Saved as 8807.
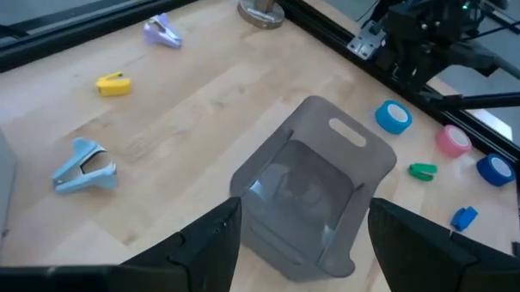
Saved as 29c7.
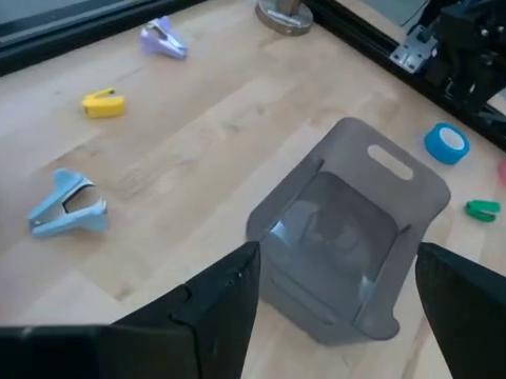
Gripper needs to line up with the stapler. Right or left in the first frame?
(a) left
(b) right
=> a
